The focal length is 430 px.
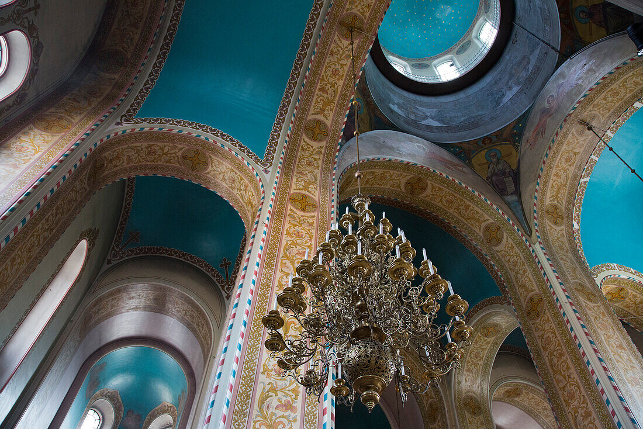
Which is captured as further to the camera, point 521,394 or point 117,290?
point 521,394

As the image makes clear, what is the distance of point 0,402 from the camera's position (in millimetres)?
5406

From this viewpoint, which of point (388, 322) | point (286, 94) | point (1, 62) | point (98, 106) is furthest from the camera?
point (286, 94)

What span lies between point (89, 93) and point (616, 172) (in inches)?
341

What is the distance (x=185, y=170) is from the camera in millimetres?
6250

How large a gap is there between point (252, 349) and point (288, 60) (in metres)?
4.53

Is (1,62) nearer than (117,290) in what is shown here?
Yes

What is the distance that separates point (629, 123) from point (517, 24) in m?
2.66

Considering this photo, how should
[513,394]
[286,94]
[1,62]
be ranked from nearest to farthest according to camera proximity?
[1,62] < [286,94] < [513,394]

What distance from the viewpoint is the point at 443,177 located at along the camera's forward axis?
7.71 meters

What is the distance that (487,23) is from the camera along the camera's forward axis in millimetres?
9250

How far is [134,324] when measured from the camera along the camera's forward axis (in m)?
8.87

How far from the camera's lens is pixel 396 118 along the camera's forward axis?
832 centimetres

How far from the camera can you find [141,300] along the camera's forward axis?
323 inches

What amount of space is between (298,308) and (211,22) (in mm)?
4910

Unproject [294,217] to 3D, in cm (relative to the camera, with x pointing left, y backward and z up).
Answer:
(33, -534, -3)

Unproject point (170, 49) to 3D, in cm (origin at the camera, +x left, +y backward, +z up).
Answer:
(219, -631, 240)

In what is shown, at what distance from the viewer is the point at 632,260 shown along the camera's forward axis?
8.09 meters

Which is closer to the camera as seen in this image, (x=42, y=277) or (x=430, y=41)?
(x=42, y=277)

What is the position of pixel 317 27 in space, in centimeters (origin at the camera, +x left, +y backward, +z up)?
(7, -646, 279)

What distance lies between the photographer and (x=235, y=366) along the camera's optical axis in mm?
3520

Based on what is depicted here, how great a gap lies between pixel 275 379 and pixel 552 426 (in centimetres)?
1020

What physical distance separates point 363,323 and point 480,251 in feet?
17.1
